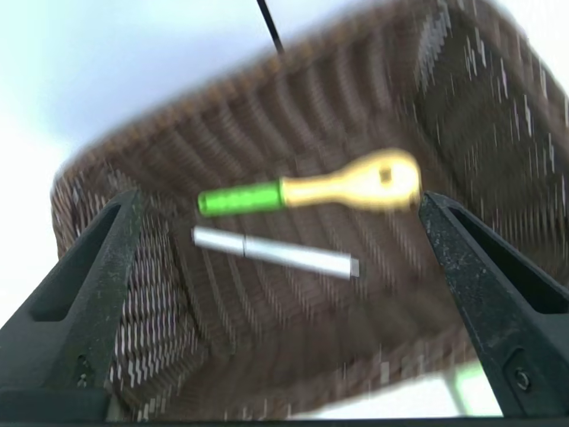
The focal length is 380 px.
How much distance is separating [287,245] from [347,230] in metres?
0.048

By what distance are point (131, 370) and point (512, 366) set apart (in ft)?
0.732

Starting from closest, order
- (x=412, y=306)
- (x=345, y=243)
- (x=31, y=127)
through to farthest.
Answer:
(x=412, y=306)
(x=345, y=243)
(x=31, y=127)

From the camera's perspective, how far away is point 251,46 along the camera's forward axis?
0.361 m

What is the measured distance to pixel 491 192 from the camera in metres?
0.253

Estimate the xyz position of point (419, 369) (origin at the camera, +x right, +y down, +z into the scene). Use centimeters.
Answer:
(6.4, 7.4, 18.6)

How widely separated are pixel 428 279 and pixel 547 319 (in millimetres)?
198

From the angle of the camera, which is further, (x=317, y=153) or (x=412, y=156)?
(x=317, y=153)

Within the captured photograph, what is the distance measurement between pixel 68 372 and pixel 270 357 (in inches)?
7.54

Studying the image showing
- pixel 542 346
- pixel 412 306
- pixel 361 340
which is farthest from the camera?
pixel 412 306

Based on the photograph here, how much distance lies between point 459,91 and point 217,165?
17.7cm

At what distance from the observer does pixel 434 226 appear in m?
0.119

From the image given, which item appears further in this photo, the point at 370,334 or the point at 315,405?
the point at 370,334

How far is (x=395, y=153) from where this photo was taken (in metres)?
0.300

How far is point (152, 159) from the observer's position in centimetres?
27.7

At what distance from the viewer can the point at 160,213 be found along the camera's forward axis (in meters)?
0.321

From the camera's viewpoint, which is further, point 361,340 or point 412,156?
point 412,156

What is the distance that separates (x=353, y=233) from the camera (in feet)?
0.963

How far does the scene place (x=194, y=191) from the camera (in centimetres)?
32.5

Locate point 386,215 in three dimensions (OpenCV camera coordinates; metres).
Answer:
(0.075, 0.002, 0.291)

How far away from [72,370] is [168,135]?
214mm

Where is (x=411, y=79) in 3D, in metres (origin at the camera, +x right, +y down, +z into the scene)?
(0.089, -0.095, 0.279)

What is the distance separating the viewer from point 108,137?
0.260m
